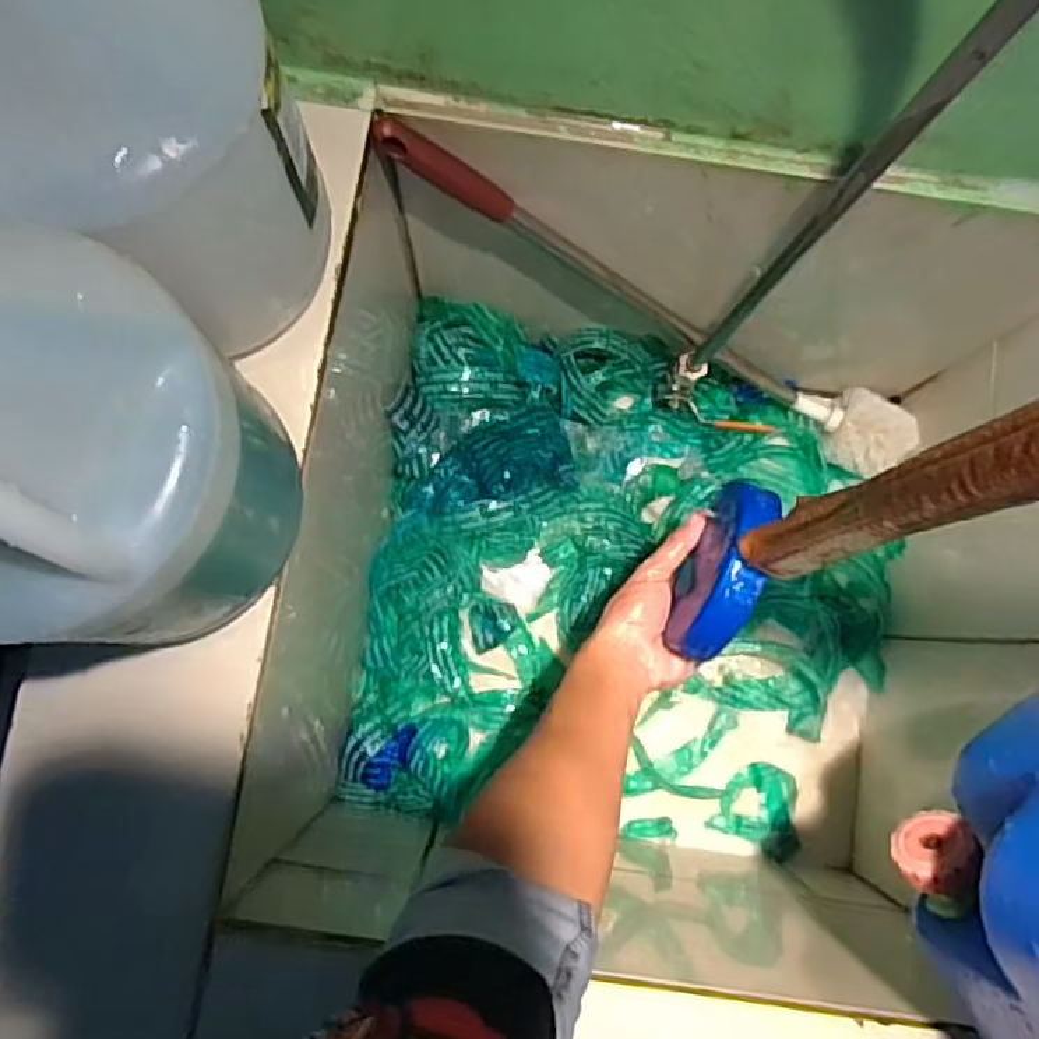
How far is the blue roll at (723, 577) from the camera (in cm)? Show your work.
Opposite edges: (767, 490), (682, 659)
Actual span ≈ 12.4 cm
Span in the image = √((767 - 682)² + (659 - 490)²) = 189 px
Focal length ≈ 840 px
Depth = focal length × actual span / span in the image = 840 × 12.4 / 189 = 55.1 cm
